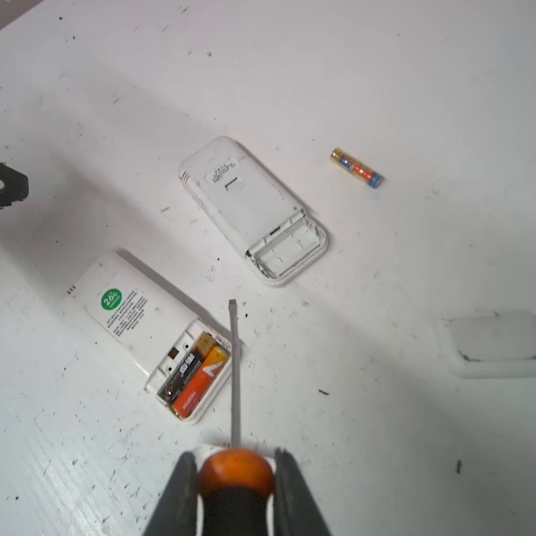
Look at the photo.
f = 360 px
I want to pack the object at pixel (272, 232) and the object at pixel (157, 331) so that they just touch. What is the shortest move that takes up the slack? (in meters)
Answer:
0.046
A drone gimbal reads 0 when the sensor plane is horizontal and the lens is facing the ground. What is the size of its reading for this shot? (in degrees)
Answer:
29
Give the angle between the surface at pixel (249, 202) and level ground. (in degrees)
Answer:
1
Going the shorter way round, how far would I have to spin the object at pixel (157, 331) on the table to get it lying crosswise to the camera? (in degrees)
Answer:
41
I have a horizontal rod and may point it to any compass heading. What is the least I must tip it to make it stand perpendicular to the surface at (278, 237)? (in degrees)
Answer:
56
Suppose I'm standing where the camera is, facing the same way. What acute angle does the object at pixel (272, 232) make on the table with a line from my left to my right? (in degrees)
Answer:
52
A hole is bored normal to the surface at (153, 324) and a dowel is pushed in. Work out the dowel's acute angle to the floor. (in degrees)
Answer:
89
